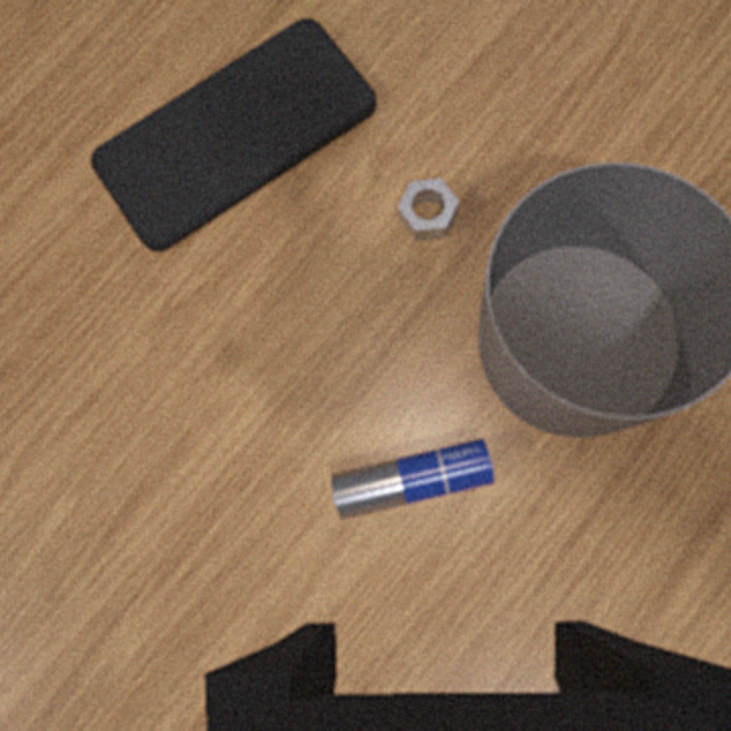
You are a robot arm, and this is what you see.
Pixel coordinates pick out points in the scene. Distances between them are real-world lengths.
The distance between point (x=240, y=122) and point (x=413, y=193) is 9.9cm.
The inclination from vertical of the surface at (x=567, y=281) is 90 deg.
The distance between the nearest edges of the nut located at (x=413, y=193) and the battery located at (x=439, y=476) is 10.2cm.
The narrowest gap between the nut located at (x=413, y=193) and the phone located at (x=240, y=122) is 4.8cm.
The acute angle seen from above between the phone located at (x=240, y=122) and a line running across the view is 35 deg.
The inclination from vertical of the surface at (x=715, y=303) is 2 deg.
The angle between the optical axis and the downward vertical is 14 deg.
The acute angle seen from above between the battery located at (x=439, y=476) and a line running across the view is 13 deg.
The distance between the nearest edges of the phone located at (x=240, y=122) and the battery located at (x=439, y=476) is 14.2cm.
